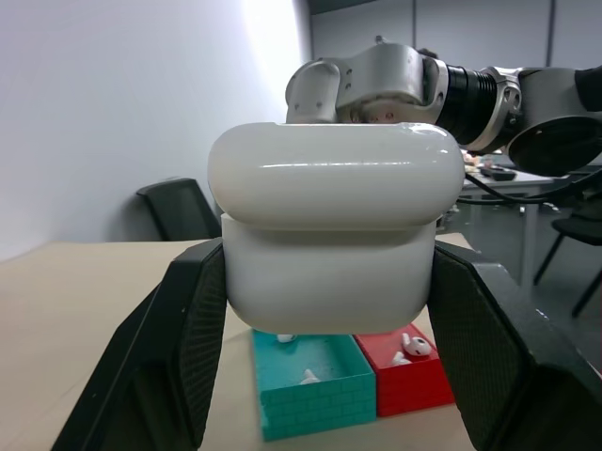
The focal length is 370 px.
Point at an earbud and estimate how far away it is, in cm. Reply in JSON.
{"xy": [417, 347], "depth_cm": 31.5}
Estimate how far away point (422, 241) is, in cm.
8.3
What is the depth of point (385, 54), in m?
0.248
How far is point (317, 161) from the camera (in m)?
0.074
